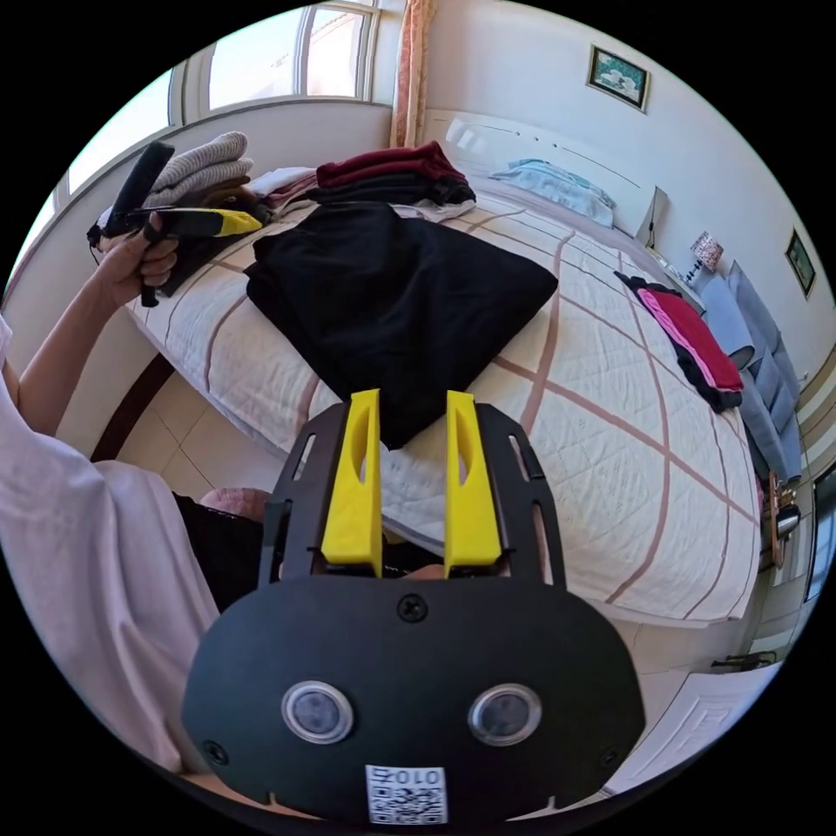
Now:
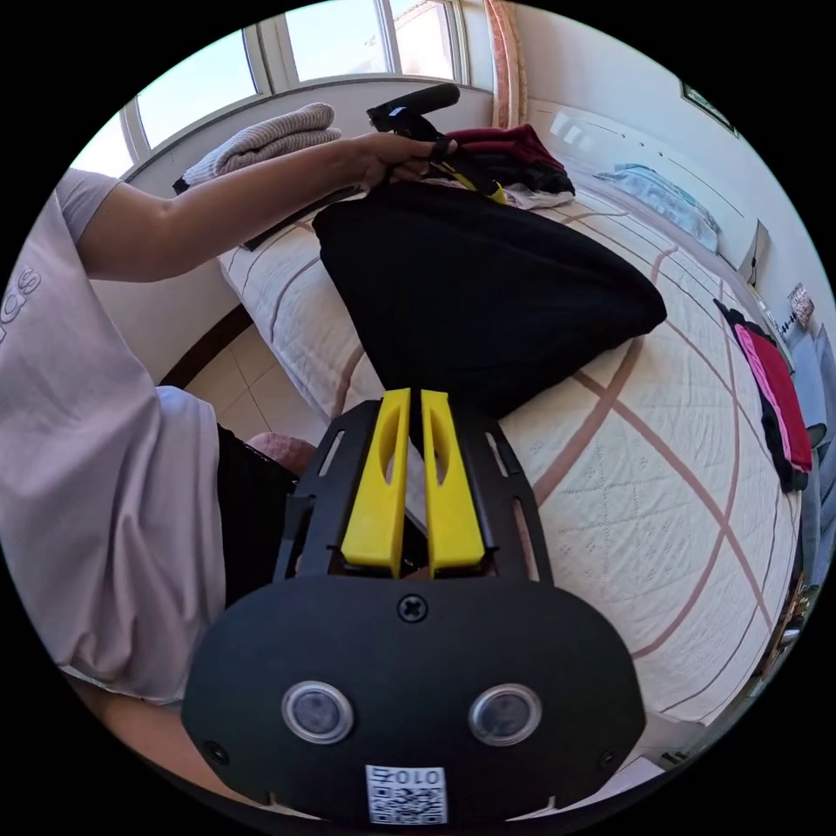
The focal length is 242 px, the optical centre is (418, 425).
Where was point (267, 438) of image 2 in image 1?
[218, 495]
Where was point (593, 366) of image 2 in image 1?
[521, 356]
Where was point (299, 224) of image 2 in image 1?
[216, 262]
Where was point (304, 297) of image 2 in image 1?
[239, 339]
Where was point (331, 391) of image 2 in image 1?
[288, 428]
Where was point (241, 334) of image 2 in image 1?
[161, 389]
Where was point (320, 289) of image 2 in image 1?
[255, 328]
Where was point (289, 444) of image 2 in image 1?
[242, 495]
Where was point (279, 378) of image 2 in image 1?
[210, 429]
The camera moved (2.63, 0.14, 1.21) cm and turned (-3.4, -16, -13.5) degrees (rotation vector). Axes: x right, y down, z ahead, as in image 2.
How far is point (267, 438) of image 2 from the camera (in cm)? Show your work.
Same point in image 1: (218, 495)
Lens distortion: too large to triangulate
Depth by eye ≈ 41.5 cm
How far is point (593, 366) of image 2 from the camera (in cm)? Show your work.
Same point in image 1: (521, 356)
Lens distortion: too large to triangulate
Depth by eye ≈ 15.4 cm
